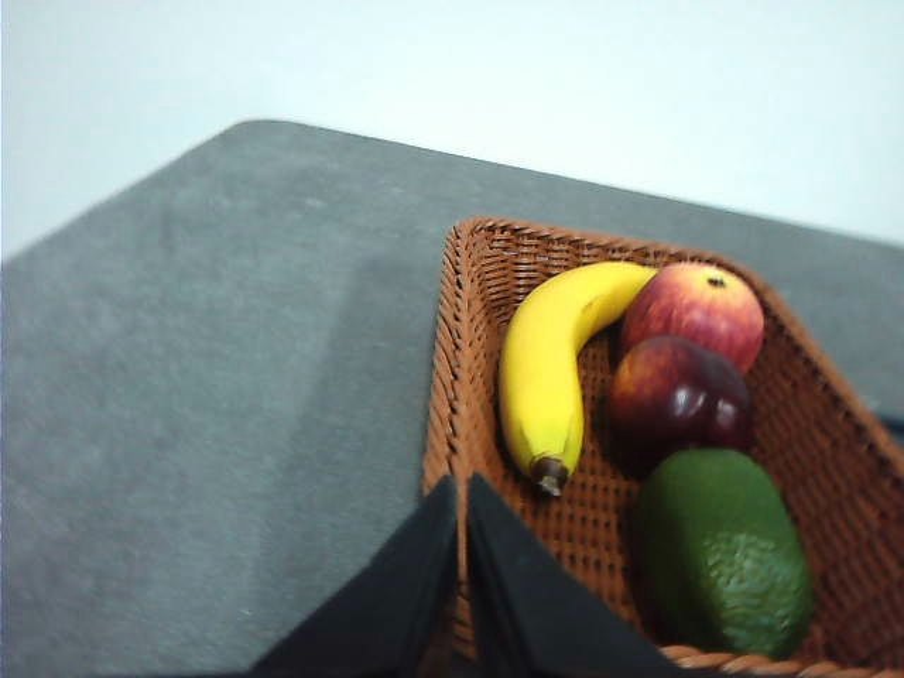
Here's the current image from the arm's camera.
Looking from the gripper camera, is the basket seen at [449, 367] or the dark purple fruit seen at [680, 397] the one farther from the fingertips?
dark purple fruit
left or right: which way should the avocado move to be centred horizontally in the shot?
left
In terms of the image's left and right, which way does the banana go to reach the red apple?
right
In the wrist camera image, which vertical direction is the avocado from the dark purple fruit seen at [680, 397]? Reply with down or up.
down
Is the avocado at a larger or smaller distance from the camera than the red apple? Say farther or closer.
closer
